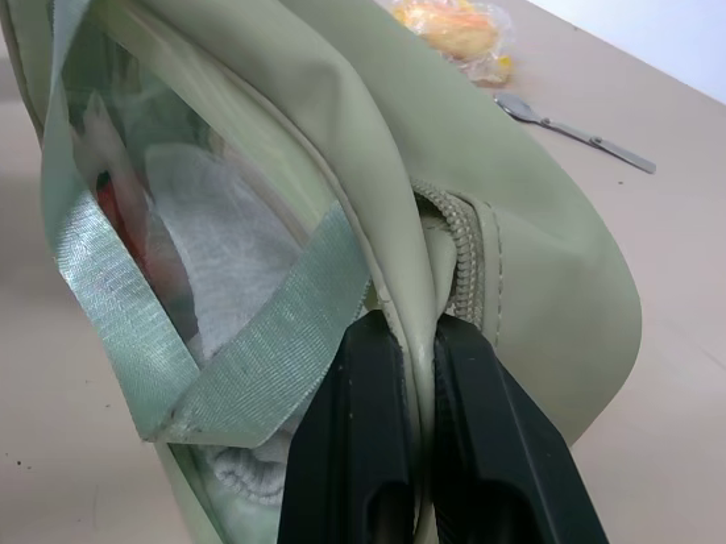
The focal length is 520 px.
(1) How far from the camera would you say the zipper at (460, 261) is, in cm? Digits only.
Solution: 9.6
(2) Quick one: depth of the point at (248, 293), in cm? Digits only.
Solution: 16.9
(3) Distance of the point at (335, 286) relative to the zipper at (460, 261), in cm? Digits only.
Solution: 2.5
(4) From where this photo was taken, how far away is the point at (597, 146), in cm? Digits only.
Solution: 42.4
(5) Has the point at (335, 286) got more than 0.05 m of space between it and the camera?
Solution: yes
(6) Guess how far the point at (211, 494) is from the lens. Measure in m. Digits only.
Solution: 0.179
